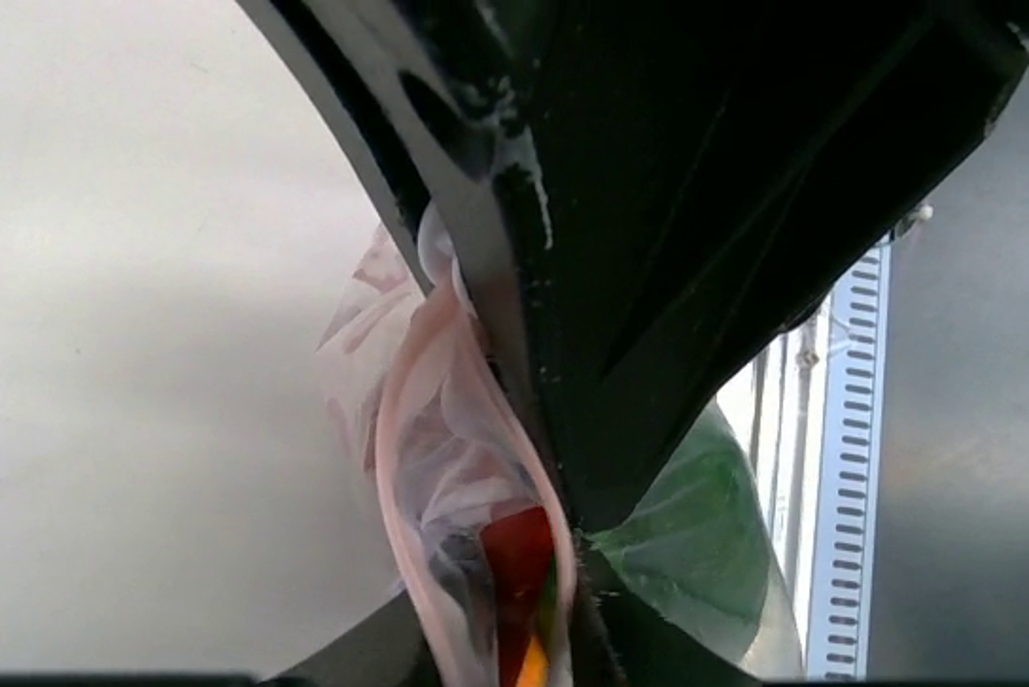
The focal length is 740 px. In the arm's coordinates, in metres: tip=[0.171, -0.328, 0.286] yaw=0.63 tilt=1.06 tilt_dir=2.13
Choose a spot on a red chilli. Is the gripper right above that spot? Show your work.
Red chilli: pixel (521, 553)
Where the gripper would land: (515, 535)
Offset right in the image ~ -0.003 m
Offset up in the image ~ -0.005 m
Image right, in the arm's axes = (cos(yaw), sin(yaw)) = (cos(0.63), sin(0.63)) = (0.808, 0.589)
Image up, in the arm's axes = (-sin(yaw), cos(yaw)) = (-0.589, 0.808)
Move = offset right * image right + offset up * image up = -0.003 * (0.808, 0.589) + (-0.005) * (-0.589, 0.808) = (0.001, -0.006) m
Target = tip + move = (0.171, -0.328) + (0.001, -0.006) = (0.172, -0.334) m
Length of the move = sqrt(0.001**2 + (-0.006)**2) = 0.006 m
Lined up (within 0.02 m)? 0.006 < 0.02, so yes
